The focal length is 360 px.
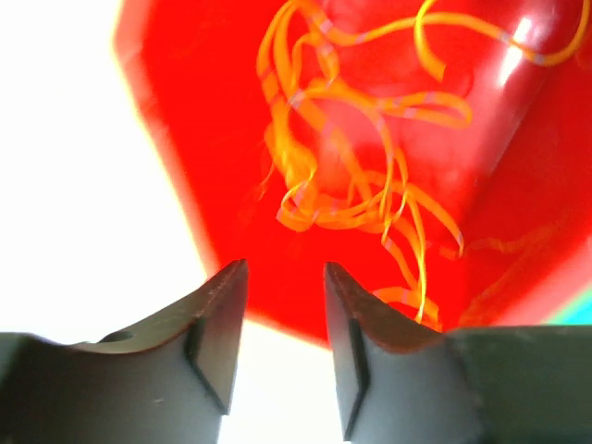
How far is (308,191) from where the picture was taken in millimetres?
195

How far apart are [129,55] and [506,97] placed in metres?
0.127

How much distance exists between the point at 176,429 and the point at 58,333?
311 mm

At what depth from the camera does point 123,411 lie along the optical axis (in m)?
0.061

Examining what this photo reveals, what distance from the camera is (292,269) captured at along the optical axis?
0.187 m

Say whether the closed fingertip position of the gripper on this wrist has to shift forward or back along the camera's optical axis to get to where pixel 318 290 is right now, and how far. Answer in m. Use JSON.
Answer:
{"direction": "forward", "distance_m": 0.036}

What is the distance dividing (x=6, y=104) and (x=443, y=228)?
1.000ft

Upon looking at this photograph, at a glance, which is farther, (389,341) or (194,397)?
(194,397)

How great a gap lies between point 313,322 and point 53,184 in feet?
0.920

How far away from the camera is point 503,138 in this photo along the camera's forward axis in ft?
0.473

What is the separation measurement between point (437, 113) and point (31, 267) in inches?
13.19

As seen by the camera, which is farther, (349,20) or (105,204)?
(105,204)

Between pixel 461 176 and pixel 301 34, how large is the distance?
0.092 meters

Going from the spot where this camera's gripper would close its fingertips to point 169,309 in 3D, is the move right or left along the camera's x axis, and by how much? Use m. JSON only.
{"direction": "left", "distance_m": 0.028}

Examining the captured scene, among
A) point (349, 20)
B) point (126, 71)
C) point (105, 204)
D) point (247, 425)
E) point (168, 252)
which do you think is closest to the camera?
point (126, 71)

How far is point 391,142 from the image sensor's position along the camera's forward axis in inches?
6.42

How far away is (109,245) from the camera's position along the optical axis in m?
0.370

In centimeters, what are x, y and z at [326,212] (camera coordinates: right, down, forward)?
(1.5, -0.8, 19.7)

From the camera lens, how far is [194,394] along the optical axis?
0.315 feet

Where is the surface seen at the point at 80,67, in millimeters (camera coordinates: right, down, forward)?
(-124, -91, 202)

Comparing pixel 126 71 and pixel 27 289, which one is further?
pixel 27 289

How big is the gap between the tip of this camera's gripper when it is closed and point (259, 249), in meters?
0.034

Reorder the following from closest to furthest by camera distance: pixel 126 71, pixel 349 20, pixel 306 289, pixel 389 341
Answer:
pixel 389 341 < pixel 126 71 < pixel 349 20 < pixel 306 289

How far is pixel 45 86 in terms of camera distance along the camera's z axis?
22.5cm

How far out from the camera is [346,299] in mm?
108

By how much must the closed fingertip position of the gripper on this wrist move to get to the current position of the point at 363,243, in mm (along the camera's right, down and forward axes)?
(41, -7, 46)

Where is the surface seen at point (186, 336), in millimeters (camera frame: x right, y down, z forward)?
(-28, 27, 89)
